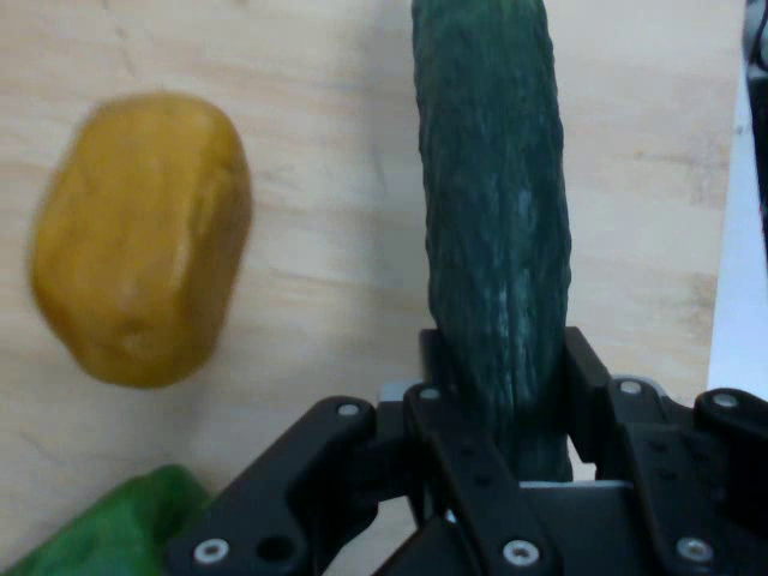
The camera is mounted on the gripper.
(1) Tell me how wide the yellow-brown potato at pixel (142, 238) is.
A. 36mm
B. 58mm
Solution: B
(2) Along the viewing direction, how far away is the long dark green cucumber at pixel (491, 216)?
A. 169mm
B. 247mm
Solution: A
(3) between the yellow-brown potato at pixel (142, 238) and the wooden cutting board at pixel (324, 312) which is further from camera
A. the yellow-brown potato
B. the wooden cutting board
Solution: B
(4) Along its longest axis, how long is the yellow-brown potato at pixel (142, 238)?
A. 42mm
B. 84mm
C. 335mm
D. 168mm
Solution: B
